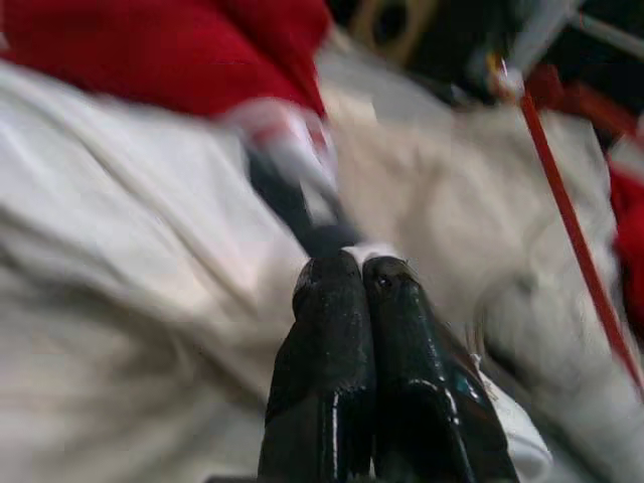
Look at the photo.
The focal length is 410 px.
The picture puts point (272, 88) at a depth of 8.9 inches.
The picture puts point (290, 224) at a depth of 7.0 inches.
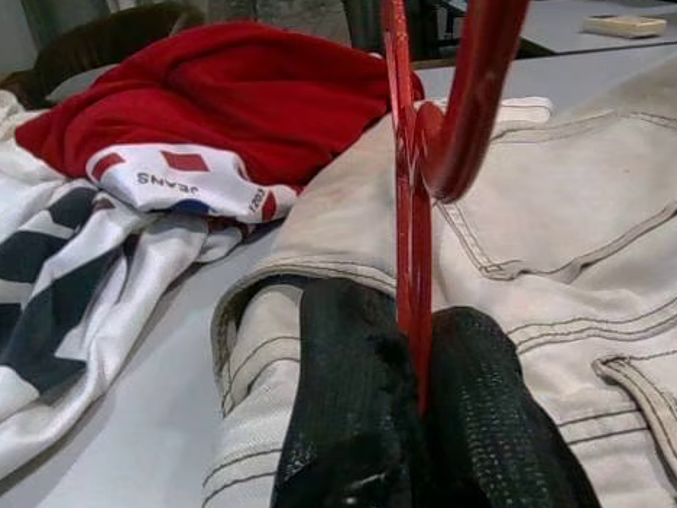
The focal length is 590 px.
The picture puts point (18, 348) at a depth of 9.1 inches.
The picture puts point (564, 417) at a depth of 6.3 inches.
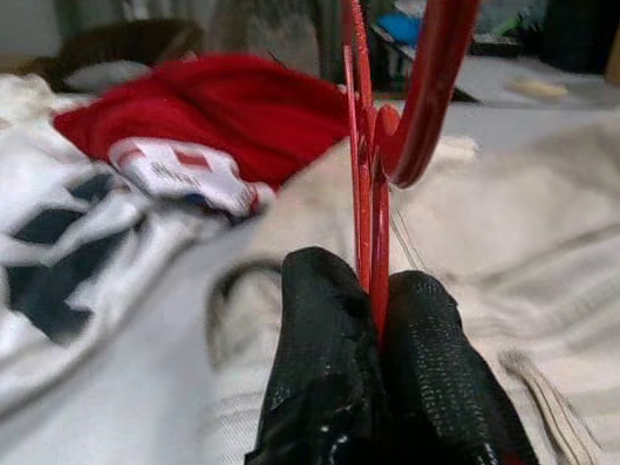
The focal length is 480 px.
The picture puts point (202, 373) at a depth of 8.8 inches.
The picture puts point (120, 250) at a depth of 10.9 inches.
